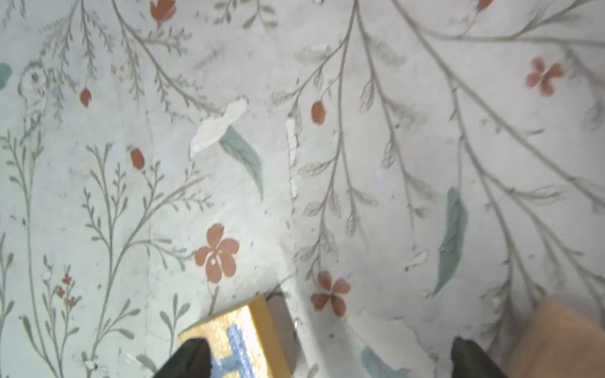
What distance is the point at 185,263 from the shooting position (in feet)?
0.498

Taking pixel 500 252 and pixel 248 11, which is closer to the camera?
pixel 500 252

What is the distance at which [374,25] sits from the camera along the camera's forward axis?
0.132 m

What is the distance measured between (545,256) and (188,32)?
156 mm

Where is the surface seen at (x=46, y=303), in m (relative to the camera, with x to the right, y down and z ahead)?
(-0.107, 0.044, 0.168)

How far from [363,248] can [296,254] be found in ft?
0.083

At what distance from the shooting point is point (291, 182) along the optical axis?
0.140 m

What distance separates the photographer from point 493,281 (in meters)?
0.122

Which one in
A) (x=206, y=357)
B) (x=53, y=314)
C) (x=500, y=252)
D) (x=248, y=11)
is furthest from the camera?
(x=53, y=314)

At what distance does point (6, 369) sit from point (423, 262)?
18.0 centimetres

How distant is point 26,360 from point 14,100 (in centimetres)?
10.6

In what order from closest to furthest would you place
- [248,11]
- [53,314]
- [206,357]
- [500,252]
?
[206,357] < [500,252] < [248,11] < [53,314]

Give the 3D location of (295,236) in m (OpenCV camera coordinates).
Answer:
(-0.002, 0.016, 0.140)

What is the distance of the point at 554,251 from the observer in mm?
117

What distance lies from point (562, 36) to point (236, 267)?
141mm

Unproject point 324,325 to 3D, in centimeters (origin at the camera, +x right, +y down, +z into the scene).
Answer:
(0.9, 4.6, 13.7)

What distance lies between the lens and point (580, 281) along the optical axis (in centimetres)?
11.5

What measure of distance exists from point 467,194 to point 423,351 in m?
0.053

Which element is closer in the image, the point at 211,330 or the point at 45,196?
the point at 211,330

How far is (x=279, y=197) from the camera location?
142 mm

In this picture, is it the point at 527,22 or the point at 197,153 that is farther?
the point at 197,153

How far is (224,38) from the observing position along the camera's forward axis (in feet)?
0.483

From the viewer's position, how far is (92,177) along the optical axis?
163 millimetres
